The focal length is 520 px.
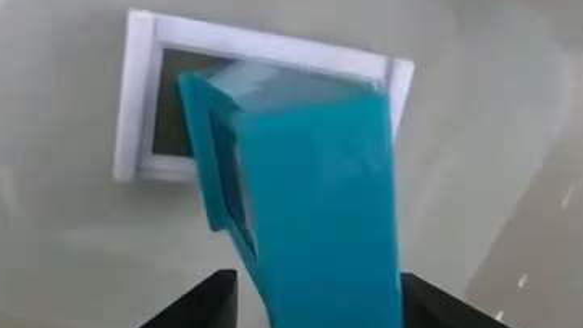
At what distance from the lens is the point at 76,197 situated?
0.401 feet

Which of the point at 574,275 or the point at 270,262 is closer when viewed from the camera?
the point at 270,262

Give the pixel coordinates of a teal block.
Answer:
(310, 238)

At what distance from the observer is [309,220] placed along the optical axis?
0.225 feet

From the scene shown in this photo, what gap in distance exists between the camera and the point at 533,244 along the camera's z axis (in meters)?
0.161

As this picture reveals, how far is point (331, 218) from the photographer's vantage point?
0.069 m

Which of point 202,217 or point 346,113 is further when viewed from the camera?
point 202,217

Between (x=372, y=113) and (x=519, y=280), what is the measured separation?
0.389 ft

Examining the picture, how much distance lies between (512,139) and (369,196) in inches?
4.03

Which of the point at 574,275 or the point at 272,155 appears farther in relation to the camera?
the point at 574,275

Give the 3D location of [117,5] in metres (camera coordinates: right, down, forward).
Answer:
(-0.038, -0.034, 0.113)

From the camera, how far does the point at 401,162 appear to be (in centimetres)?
14.7

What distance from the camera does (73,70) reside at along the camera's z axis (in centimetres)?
11.4

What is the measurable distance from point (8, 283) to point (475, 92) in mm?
132

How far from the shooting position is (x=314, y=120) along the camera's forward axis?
0.065m

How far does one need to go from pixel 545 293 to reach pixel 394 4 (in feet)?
0.306

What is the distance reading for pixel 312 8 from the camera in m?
0.127

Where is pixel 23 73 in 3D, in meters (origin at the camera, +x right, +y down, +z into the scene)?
(-0.058, -0.020, 0.111)
